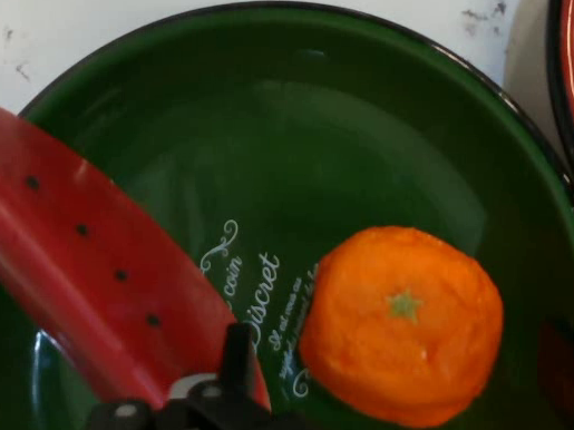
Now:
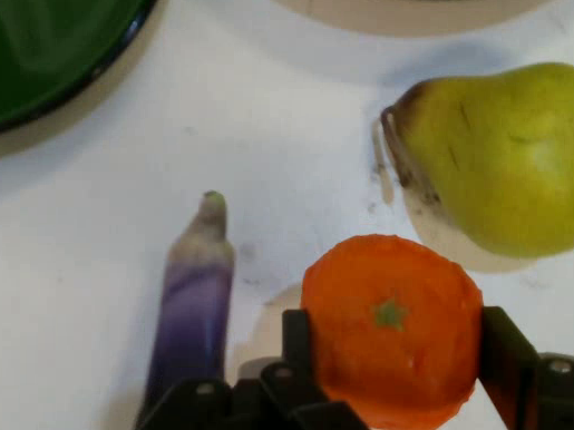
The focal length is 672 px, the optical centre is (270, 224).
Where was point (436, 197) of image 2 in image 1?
out of view
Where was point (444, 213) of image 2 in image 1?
out of view
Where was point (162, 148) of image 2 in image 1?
out of view
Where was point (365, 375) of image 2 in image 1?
moved
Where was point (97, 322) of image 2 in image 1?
out of view
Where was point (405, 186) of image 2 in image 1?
out of view
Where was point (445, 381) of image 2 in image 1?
moved
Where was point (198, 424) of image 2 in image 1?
on the gripper
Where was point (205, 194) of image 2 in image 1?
out of view
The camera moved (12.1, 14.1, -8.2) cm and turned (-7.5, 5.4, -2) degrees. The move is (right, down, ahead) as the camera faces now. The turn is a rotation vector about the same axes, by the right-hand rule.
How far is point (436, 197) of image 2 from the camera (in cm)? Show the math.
Match in image 1: out of view, so can't triangulate
Depth ≈ 29.9 cm
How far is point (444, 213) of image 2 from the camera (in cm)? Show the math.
Match in image 1: out of view, so can't triangulate
Depth ≈ 30.7 cm
